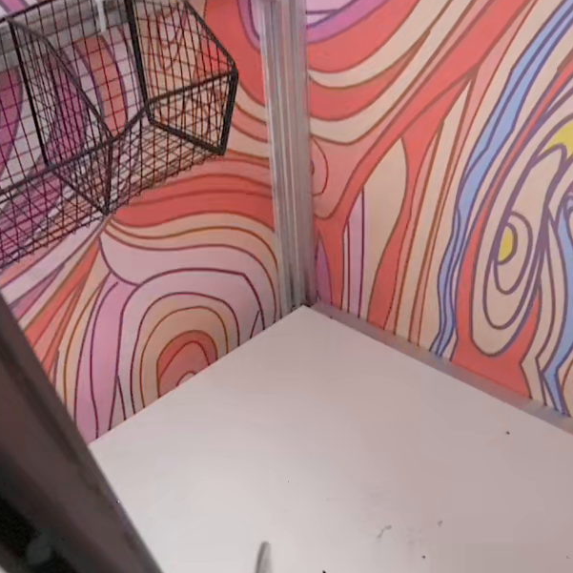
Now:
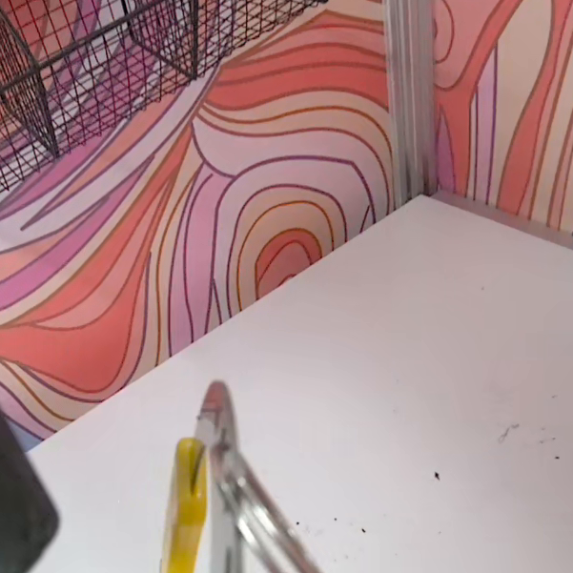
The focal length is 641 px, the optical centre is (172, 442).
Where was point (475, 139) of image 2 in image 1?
[348, 263]
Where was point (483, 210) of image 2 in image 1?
[356, 322]
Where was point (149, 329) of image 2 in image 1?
hidden
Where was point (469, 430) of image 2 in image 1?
[351, 530]
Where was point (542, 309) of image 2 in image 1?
[407, 418]
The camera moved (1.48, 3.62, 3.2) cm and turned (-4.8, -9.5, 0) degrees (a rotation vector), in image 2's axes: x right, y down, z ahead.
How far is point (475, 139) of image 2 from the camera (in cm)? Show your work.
Match in image 1: (348, 263)
Lens distortion: small, but non-square pixels can throw off triangulation
Depth: about 70.4 cm
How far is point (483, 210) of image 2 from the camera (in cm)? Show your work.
Match in image 1: (356, 322)
Lens distortion: small, but non-square pixels can throw off triangulation
Depth: about 72.3 cm
